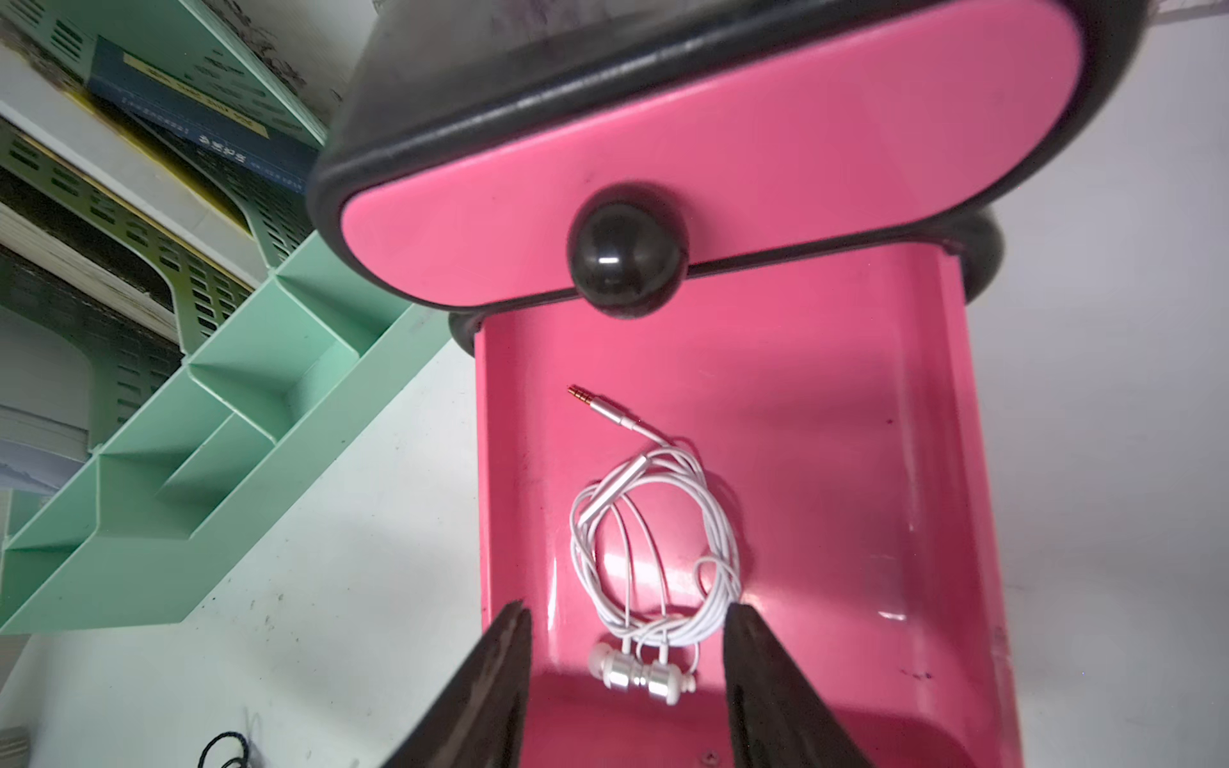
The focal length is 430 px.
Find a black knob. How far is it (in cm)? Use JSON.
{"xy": [625, 244], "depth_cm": 10.2}
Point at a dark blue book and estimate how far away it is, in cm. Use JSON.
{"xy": [160, 100], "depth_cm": 30.6}
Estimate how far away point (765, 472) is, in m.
0.166
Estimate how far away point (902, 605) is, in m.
0.148
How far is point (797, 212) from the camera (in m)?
0.113
